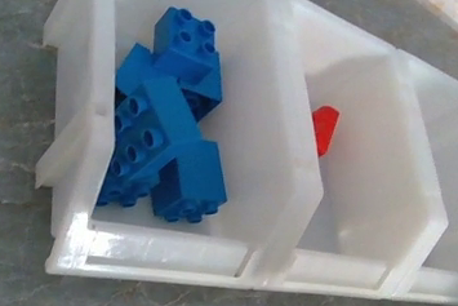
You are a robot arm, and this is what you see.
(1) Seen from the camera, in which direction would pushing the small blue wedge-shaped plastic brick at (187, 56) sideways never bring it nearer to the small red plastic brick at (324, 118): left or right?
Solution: Left.
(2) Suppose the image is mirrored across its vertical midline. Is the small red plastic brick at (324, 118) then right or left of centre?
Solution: Left.
